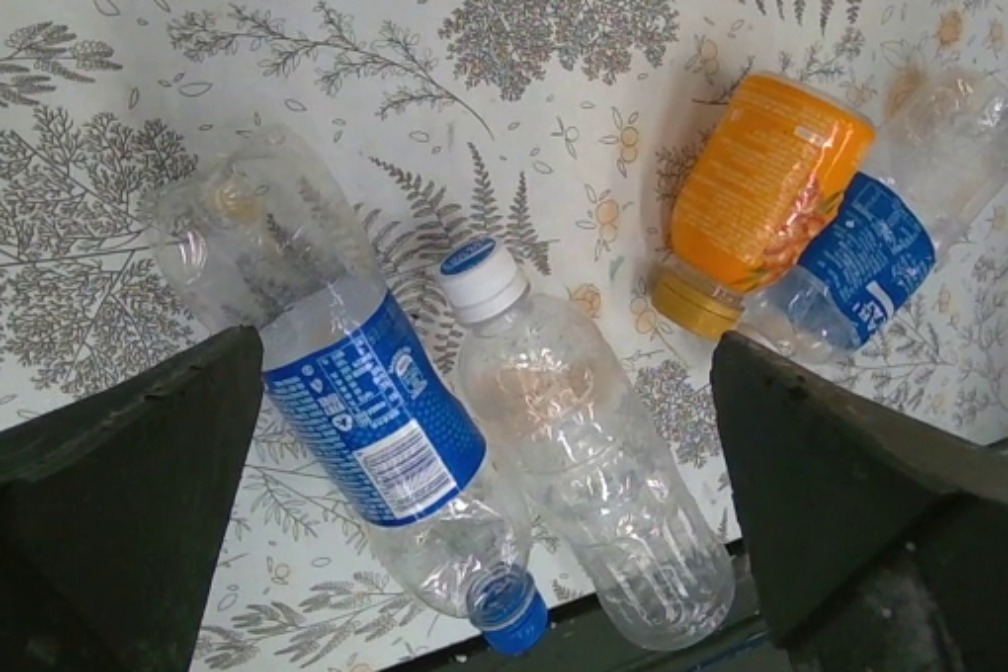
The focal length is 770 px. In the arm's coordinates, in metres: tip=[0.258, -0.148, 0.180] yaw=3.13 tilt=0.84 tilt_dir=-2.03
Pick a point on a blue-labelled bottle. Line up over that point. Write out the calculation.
Blue-labelled bottle: pixel (261, 246)
Spot straight below the gripper: (293, 240)
Gap right in the image: about -0.012 m
Gap up in the image: about -0.002 m
Image right, in the arm's axes = (cos(yaw), sin(yaw)) = (cos(3.13), sin(3.13)) = (-1.000, 0.012)
Image up, in the arm's axes = (-sin(yaw), cos(yaw)) = (-0.012, -1.000)
Move = gap right * image right + gap up * image up = -0.012 * (-1.000, 0.012) + (-0.002) * (-0.012, -1.000) = (0.012, 0.002) m
Goal = tip + move = (0.258, -0.148) + (0.012, 0.002) = (0.270, -0.146) m
Length of the move = sqrt(0.012^2 + 0.002^2) = 0.012 m
Lined up to begin with (within 0.02 m)? 0.012 < 0.02, so yes
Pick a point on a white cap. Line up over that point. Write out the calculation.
White cap: pixel (481, 277)
Spot straight below the gripper: (293, 240)
Gap right in the image: about 0.060 m
Gap up in the image: about -0.011 m
Image right, in the arm's axes = (cos(yaw), sin(yaw)) = (cos(3.13), sin(3.13)) = (-1.000, 0.012)
Image up, in the arm's axes = (-sin(yaw), cos(yaw)) = (-0.012, -1.000)
Move = gap right * image right + gap up * image up = 0.060 * (-1.000, 0.012) + (-0.011) * (-0.012, -1.000) = (-0.060, 0.012) m
Goal = tip + move = (0.258, -0.148) + (-0.060, 0.012) = (0.198, -0.136) m
Length of the move = sqrt((-0.060)^2 + 0.012^2) = 0.061 m
Lined up to begin with (within 0.02 m)? 0.061 >= 0.02, so no
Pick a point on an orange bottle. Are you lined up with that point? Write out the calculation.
Orange bottle: pixel (785, 153)
Spot straight below the gripper: (293, 240)
Gap right in the image: about 0.191 m
Gap up in the image: about 0.036 m
Image right, in the arm's axes = (cos(yaw), sin(yaw)) = (cos(3.13), sin(3.13)) = (-1.000, 0.012)
Image up, in the arm's axes = (-sin(yaw), cos(yaw)) = (-0.012, -1.000)
Move = gap right * image right + gap up * image up = 0.191 * (-1.000, 0.012) + 0.036 * (-0.012, -1.000) = (-0.191, -0.034) m
Goal = tip + move = (0.258, -0.148) + (-0.191, -0.034) = (0.067, -0.182) m
Length of the move = sqrt((-0.191)^2 + (-0.034)^2) = 0.194 m
Lined up (within 0.02 m)? 0.194 >= 0.02, so no
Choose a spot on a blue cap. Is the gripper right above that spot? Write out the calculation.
Blue cap: pixel (508, 607)
Spot straight below the gripper: (293, 240)
Gap right in the image: about 0.076 m
Gap up in the image: about -0.150 m
Image right, in the arm's axes = (cos(yaw), sin(yaw)) = (cos(3.13), sin(3.13)) = (-1.000, 0.012)
Image up, in the arm's axes = (-sin(yaw), cos(yaw)) = (-0.012, -1.000)
Move = gap right * image right + gap up * image up = 0.076 * (-1.000, 0.012) + (-0.150) * (-0.012, -1.000) = (-0.074, 0.151) m
Goal = tip + move = (0.258, -0.148) + (-0.074, 0.151) = (0.184, 0.003) m
Length of the move = sqrt((-0.074)^2 + 0.151^2) = 0.168 m
Lined up (within 0.02 m)? 0.168 >= 0.02, so no
